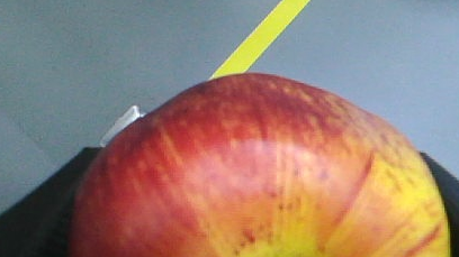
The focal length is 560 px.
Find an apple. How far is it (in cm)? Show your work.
Position in the image: (260, 209)
Endpoints: (74, 205), (442, 205)
Size in pixels = 442 - 74 = 368 px
Actual size ≈ 6.3 cm
Depth = focal length * actual size / size in pixels = 560 * 6.3 / 368 = 9.6 cm
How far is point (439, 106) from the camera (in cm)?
116.7
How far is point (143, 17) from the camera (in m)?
1.368
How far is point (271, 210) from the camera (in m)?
0.088
